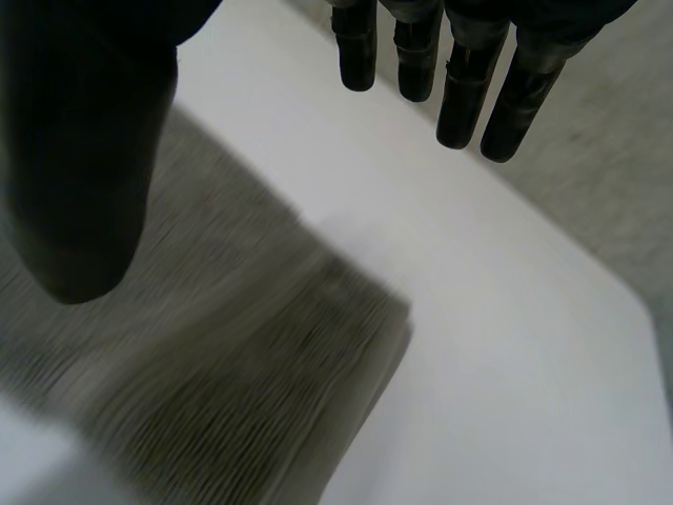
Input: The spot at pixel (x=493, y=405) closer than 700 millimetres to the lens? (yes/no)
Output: Yes
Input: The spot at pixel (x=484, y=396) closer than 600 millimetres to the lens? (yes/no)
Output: Yes
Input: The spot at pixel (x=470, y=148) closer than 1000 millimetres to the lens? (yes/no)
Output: Yes
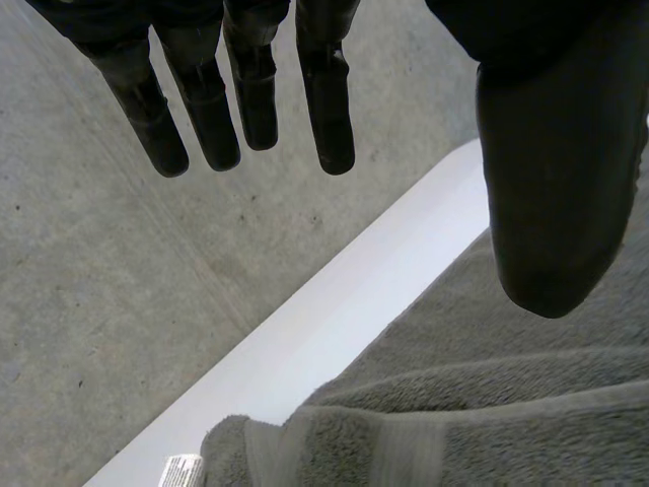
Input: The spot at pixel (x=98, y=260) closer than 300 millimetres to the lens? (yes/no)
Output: No
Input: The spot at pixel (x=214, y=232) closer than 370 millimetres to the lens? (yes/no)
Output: No
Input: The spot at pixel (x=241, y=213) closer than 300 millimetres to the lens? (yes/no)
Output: No
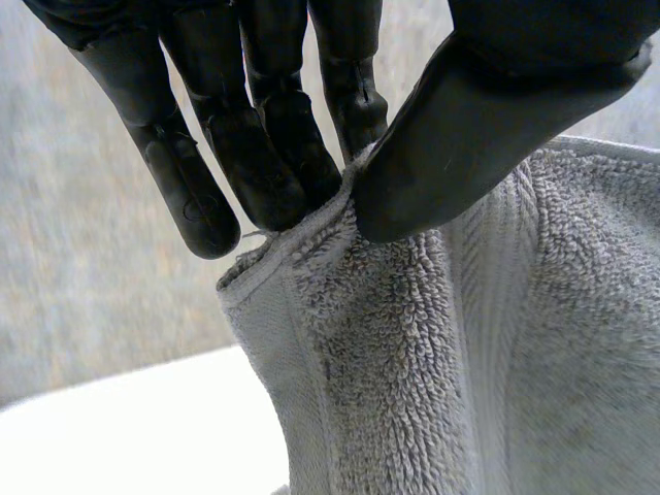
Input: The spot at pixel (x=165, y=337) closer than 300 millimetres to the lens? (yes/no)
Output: No
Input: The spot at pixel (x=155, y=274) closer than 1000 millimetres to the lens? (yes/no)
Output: Yes
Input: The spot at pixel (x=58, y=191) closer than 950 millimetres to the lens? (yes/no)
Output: Yes
